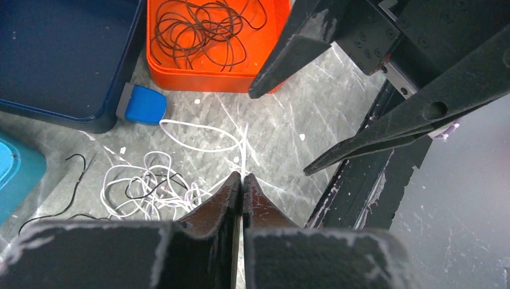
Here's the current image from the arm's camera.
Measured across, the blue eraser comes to 5.2 centimetres.
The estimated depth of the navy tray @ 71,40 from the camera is 31.8 centimetres.
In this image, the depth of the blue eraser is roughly 31.1 centimetres.
